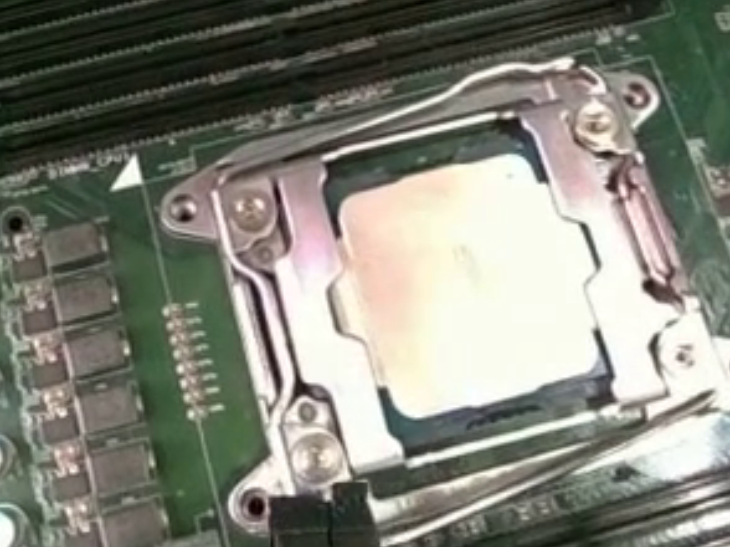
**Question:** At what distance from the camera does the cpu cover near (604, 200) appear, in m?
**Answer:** Depth: 0.192 metres.

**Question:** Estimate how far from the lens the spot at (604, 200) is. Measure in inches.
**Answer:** About 7.5 inches from the camera.

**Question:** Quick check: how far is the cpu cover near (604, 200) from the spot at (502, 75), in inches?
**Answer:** It comes to 1.2 inches.

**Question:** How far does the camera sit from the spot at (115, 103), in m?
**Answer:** The depth is 0.191 metres.

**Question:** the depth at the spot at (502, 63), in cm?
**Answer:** About 20.1 centimetres.

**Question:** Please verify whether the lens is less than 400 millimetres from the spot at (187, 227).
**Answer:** Yep

